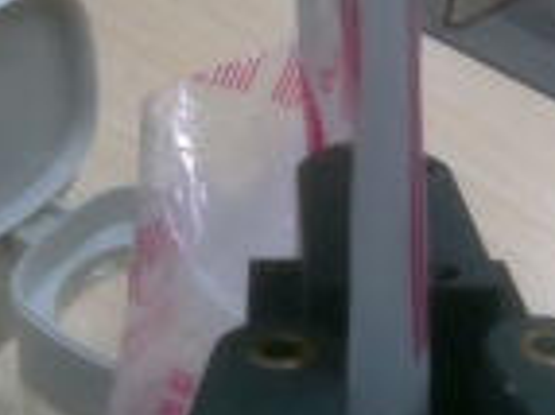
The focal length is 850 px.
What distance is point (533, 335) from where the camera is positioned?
7.2 cm

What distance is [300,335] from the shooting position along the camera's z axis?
7.3 centimetres

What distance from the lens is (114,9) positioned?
581 millimetres

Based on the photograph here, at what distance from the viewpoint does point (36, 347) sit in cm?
25.4

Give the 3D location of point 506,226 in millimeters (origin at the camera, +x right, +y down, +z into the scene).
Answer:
(124, 10, 457)

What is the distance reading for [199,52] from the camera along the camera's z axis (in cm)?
55.1

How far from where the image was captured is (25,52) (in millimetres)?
251

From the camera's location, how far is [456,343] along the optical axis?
0.258 ft

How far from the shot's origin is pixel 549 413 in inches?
2.46

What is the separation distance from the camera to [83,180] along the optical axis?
1.465 ft
